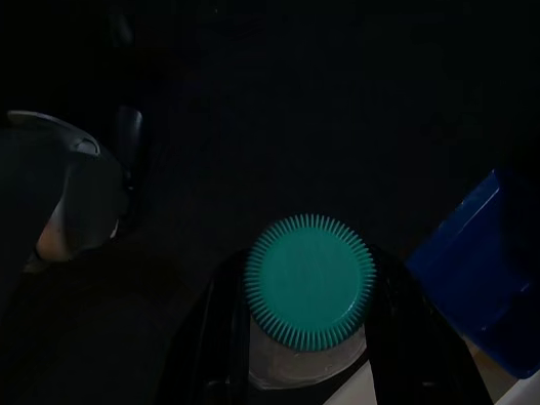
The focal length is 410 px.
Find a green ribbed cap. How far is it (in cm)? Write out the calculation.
Position in the image: (310, 269)
Opposite edges: (287, 345), (328, 217)
Size in the image = √((328 − 287)² + (345 − 217)²) = 134 px
Actual size ≈ 2.9 cm
Depth = focal length × actual size / size in the image = 410 × 2.9 / 134 = 8.9 cm
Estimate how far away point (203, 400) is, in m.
0.065
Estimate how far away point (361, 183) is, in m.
0.607
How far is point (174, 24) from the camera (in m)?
0.546
